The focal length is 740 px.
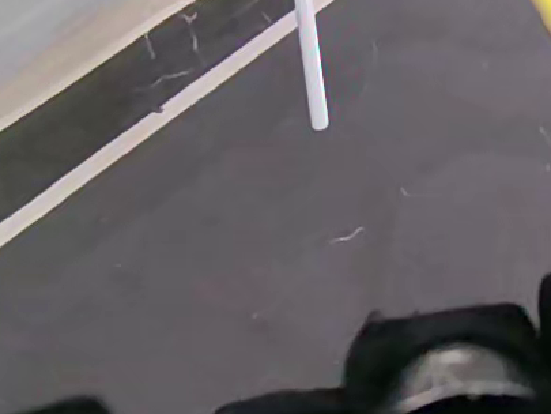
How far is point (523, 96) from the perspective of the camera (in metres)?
0.668

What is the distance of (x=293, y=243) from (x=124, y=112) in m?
0.153

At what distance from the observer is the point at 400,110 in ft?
2.102

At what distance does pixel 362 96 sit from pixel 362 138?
0.123 ft

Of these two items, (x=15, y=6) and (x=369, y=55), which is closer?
(x=15, y=6)

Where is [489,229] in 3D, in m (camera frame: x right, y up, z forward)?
(0.185, -0.019, 0.627)

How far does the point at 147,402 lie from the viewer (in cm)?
55.5

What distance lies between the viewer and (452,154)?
2.096ft

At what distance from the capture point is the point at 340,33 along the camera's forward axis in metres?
0.648

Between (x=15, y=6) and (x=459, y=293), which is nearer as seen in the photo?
(x=15, y=6)

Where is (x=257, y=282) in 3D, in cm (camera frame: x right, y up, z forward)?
(-1.0, -5.8, 58.5)

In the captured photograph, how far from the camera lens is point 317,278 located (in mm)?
592

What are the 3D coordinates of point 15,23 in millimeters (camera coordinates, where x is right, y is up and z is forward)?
(-143, 105, 496)

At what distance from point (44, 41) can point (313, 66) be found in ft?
0.614

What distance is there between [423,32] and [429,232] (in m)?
0.184

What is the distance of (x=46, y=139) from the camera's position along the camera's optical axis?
58.2 centimetres

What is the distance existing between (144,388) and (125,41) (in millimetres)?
253

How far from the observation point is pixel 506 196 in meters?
0.638

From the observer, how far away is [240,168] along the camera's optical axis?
604 millimetres

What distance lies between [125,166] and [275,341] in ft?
0.543
